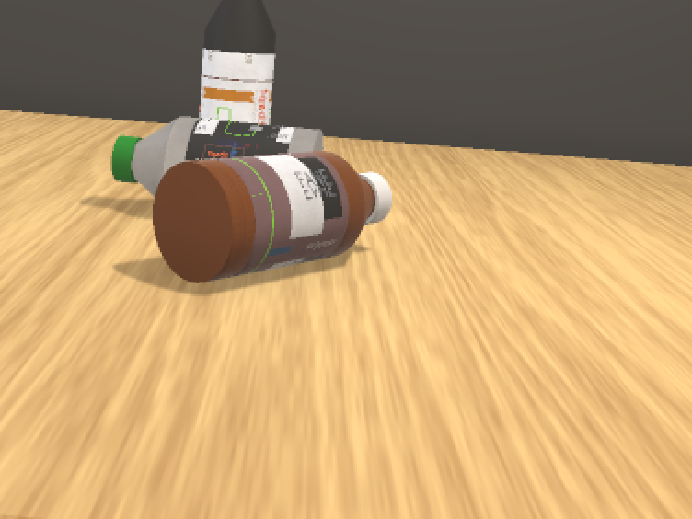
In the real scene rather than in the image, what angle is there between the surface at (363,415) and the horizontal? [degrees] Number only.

0

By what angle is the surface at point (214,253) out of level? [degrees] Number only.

90

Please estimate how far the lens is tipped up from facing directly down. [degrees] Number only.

75

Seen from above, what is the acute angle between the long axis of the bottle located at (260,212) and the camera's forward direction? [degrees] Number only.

39

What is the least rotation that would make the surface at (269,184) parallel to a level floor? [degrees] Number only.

46

